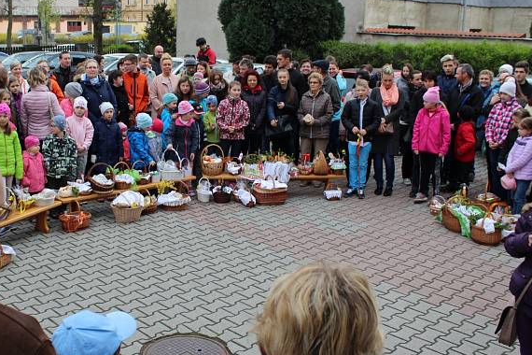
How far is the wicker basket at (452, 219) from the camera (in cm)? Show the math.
Edge pixels: (442, 208), (460, 232)
True size ≈ 44.2 cm
Size in pixels = √((460 - 442)² + (232 - 208)²) = 30 px
Focal length ≈ 610 px
Distance from the camera = focal length × true size / size in pixels = 610 × 44.2 / 30 = 898.7 cm
